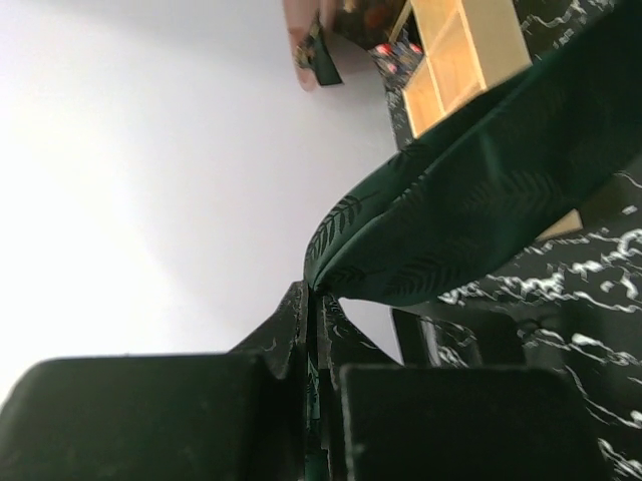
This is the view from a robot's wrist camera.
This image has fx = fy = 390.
In the actual world, the surface at (409, 185) is how far from the surface at (291, 312) in cm? -> Roughly 5.4 centimetres.
In the actual world, the surface at (587, 302) is how far from the surface at (354, 50) in cm? -> Roughly 57.9 centimetres.
In the actual world, the surface at (122, 234) is how far from the surface at (455, 50) in cm? -> Roughly 53.1 centimetres.
How far from the camera would you say the surface at (409, 185) is in cm? -> Roughly 12.5 centimetres.
